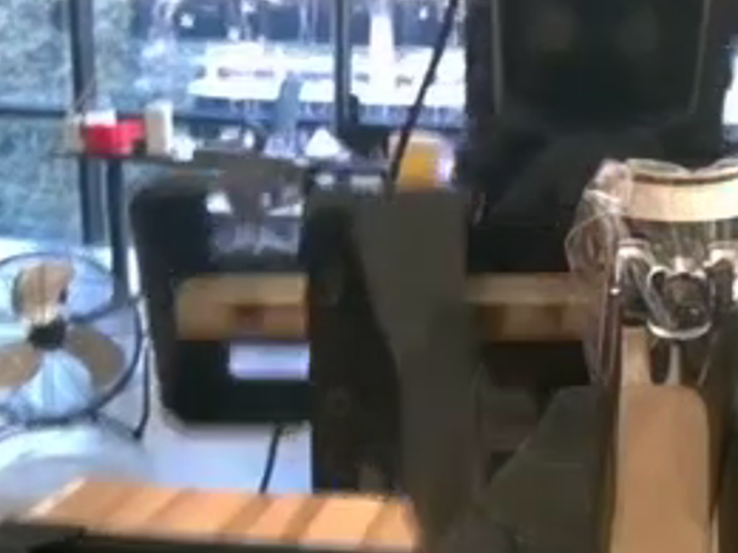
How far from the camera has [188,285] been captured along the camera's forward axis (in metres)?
0.203

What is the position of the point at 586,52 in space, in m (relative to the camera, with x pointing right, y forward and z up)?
(0.045, 0.188, 0.047)

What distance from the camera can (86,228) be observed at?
483.4cm

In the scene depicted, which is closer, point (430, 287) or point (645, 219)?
point (645, 219)

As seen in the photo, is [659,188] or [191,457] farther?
[191,457]

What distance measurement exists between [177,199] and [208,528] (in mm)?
608

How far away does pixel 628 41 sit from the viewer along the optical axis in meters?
0.184

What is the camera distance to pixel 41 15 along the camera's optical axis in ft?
15.951

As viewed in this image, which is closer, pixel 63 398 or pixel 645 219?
pixel 645 219

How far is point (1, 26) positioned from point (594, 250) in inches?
207.76

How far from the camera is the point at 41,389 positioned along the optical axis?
3.364m

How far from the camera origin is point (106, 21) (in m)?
4.758

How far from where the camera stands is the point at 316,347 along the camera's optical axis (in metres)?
0.186

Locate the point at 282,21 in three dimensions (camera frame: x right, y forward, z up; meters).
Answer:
(-0.378, 4.494, 1.194)

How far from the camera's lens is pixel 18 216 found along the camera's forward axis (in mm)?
5045

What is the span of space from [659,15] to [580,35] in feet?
0.055
